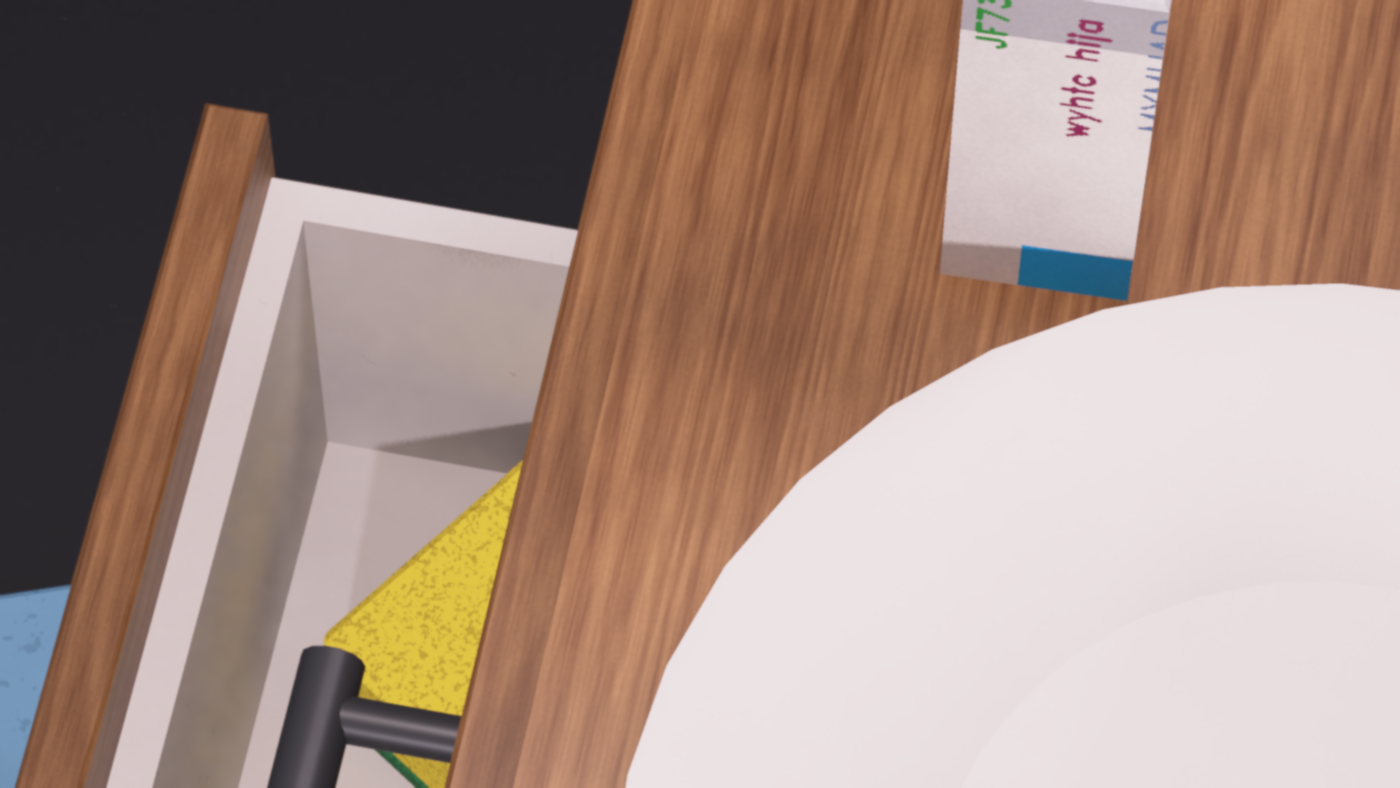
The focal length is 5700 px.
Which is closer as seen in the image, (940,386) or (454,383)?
(940,386)

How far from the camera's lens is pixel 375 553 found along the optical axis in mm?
1150

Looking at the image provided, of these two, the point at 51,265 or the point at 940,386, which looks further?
the point at 51,265

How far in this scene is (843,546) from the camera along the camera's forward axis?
0.854 m

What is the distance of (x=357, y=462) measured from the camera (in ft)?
3.806

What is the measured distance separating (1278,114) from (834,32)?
72mm

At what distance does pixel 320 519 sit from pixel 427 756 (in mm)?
231

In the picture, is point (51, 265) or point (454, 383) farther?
point (51, 265)

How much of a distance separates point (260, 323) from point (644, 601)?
0.741 ft

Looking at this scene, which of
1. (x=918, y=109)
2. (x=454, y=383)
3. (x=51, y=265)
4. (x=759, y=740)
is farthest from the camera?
(x=51, y=265)

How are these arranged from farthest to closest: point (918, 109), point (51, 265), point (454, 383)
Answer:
point (51, 265) → point (454, 383) → point (918, 109)

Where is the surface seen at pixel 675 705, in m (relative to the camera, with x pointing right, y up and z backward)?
(-0.004, -0.046, -0.839)

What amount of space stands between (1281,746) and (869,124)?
4.95 inches

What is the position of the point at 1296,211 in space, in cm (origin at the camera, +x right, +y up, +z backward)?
(9.4, 2.9, -89.8)

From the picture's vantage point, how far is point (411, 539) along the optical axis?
1.152m

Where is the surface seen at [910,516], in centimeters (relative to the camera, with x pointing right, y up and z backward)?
(3.2, -1.8, -85.7)

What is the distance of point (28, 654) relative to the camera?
129.7 cm

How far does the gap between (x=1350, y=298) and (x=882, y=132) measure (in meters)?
0.082

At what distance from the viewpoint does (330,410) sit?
115.0 cm

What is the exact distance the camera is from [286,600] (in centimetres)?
114.5

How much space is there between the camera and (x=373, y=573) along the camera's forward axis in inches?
45.20

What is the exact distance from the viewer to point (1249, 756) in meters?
0.848

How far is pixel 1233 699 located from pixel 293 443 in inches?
12.31
